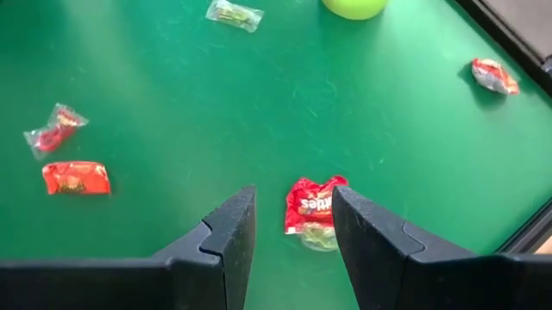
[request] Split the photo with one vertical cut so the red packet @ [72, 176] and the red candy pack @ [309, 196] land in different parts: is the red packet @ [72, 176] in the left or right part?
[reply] left
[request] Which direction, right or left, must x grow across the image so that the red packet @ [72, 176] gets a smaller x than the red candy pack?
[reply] right
